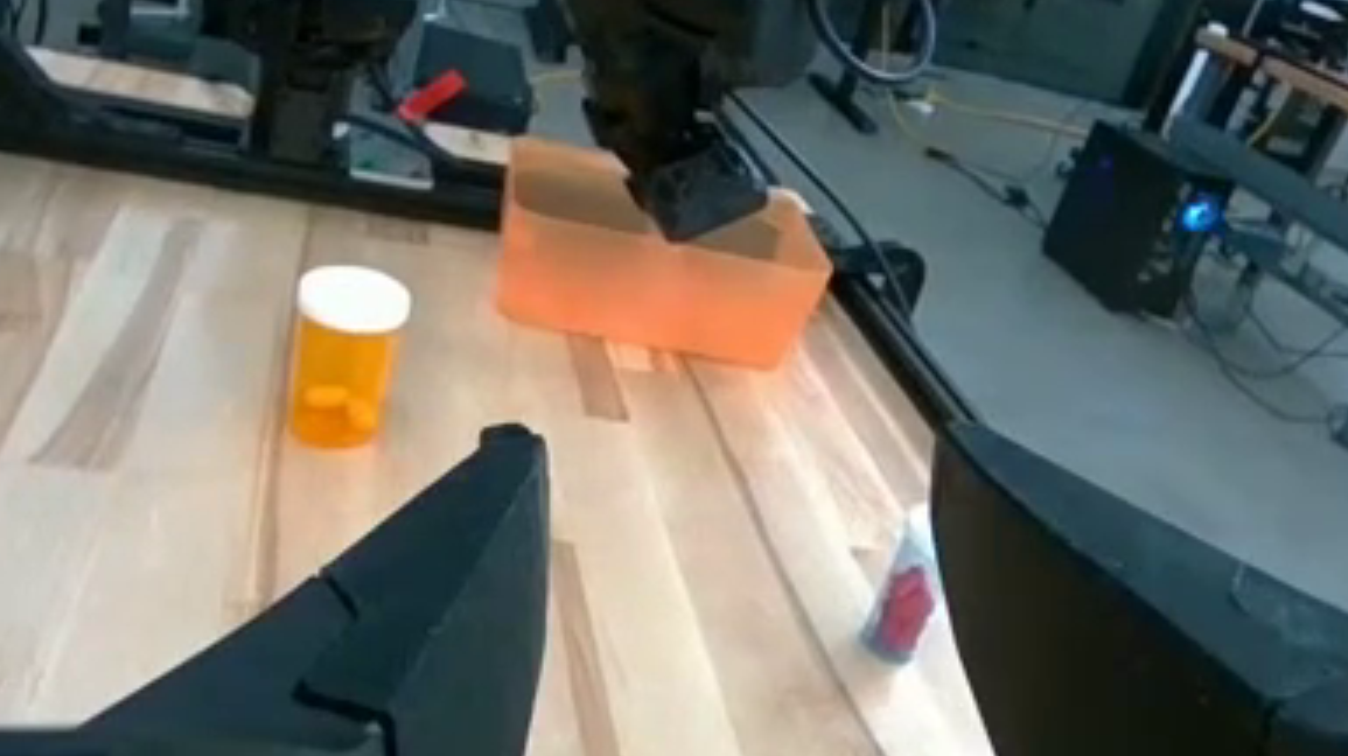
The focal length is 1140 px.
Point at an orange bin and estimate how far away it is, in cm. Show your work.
Position in the image: (709, 299)
Opposite edges: (505, 226), (824, 287)
Span in the image = sqrt((824 - 505)^2 + (287 - 226)^2) = 325 px
True span: about 17.4 cm
Depth = focal length * true span / span in the image = 1140 * 17.4 / 325 = 61.0 cm
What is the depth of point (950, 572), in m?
0.100
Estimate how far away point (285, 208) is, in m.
0.675
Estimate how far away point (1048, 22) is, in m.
5.210
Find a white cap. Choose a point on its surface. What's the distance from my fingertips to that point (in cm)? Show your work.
Where the fingertips would meet: pixel (768, 484), depth: about 10.9 cm
White cap: pixel (358, 302), depth: about 46.3 cm
Ahead = object depth - fingertip depth = 46.3 - 10.9 = 35.4 cm
Right of the fingertips: about -13.2 cm
Down from the fingertips: about -1.3 cm
Distance = sqrt(ahead^2 + right^2 + down^2) = sqrt(35.4^2 + (-13.2)^2 + (-1.3)^2) = 37.8 cm
